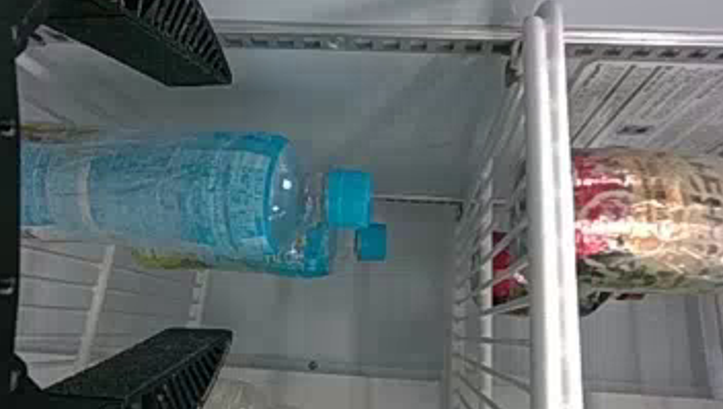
camera to the point at [118, 222] distance pls -> approx. 22.1cm
Depth ordering question: the point at [473, 157] in front of the point at [713, 159] relative to the camera? -> no
Estimate the distance between the camera and the point at [713, 229]. -> approx. 16.8cm
Could you estimate how far the point at [637, 81] is from the camera? -> approx. 24.3cm
is the point at [489, 206] further away than 20cm from cam -> yes
Estimate depth: the point at [118, 159]. -> approx. 21.7cm
